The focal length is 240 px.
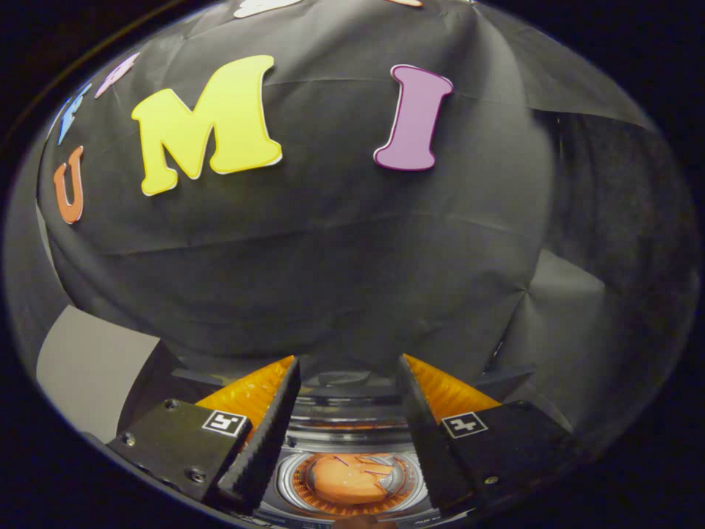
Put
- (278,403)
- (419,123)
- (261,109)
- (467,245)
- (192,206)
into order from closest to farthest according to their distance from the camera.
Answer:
1. (278,403)
2. (261,109)
3. (419,123)
4. (192,206)
5. (467,245)

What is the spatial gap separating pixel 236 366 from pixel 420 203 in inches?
40.34

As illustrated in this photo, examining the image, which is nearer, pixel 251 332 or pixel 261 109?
pixel 261 109

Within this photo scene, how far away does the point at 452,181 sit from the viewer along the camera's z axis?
0.456 m

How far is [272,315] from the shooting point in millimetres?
681

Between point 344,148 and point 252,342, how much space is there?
2.503 feet

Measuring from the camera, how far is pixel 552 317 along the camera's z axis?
0.402 metres

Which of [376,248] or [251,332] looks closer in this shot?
[376,248]

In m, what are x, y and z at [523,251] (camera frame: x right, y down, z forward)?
(0.392, -0.036, 0.439)

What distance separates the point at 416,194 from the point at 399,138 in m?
0.150

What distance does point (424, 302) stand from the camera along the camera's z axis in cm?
66.1

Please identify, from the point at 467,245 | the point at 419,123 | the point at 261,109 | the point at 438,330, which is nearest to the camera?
the point at 261,109

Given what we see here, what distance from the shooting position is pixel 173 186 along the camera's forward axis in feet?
1.247

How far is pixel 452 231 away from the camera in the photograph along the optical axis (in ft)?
1.698

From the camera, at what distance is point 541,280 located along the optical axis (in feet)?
1.423

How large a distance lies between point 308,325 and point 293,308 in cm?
9.7

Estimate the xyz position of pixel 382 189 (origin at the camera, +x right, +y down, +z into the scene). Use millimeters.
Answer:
(64, -183, 476)

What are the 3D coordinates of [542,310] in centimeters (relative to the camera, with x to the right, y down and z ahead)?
(46.8, 12.8, 43.0)

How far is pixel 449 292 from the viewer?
0.600m

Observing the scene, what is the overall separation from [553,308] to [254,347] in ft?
3.158

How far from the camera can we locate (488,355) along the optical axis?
57.7 centimetres

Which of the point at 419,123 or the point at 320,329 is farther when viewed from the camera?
the point at 320,329

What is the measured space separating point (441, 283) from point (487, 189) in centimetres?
30.3
